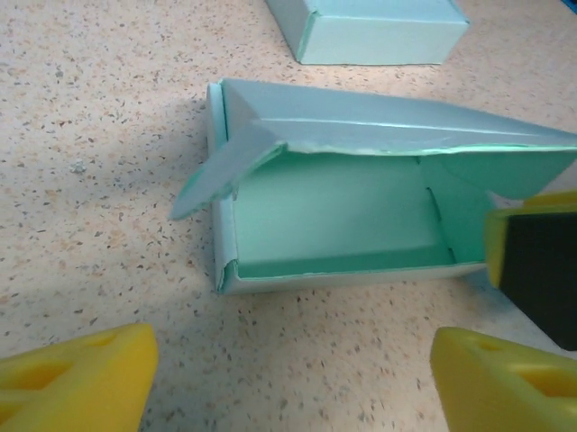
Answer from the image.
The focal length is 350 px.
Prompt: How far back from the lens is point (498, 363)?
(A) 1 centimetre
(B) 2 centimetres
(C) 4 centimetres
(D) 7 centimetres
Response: D

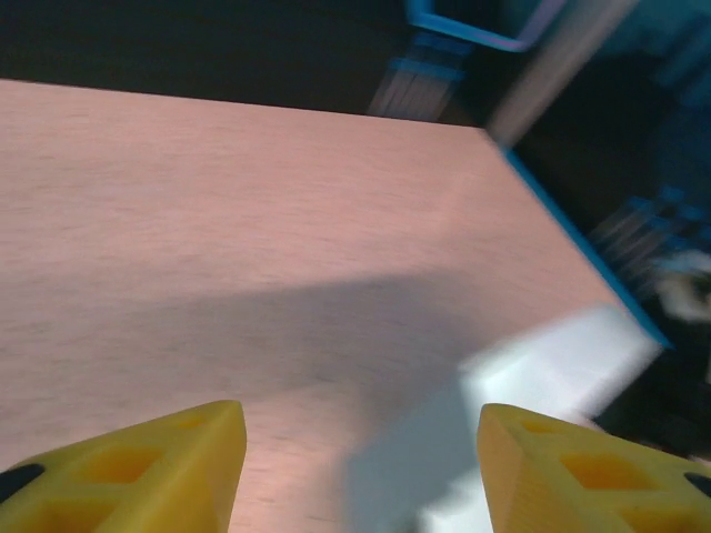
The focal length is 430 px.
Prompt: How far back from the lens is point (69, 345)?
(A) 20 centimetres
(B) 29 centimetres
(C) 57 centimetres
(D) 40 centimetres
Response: B

